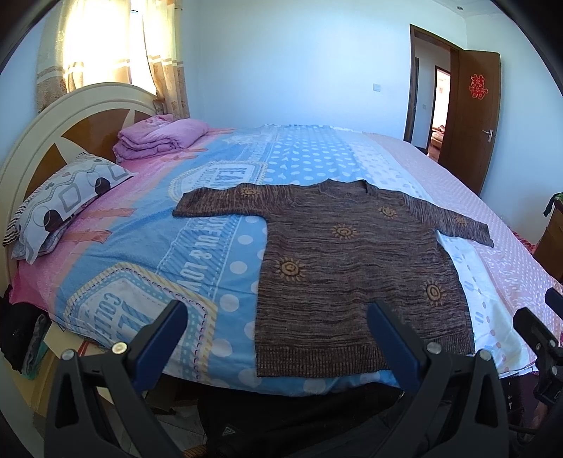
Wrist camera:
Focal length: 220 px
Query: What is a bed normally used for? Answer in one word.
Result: Sleeping
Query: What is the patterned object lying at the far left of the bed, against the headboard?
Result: It is a pillow with a black, white and grey pattern.
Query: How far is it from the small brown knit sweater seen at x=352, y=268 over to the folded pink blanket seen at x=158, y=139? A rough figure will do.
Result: ~1.11 m
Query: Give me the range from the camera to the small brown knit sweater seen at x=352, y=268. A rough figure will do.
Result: ~0.34 m
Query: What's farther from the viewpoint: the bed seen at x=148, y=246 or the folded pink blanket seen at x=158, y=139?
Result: The folded pink blanket
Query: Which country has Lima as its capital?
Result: Peru
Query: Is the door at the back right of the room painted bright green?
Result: No, the door is dark brown.
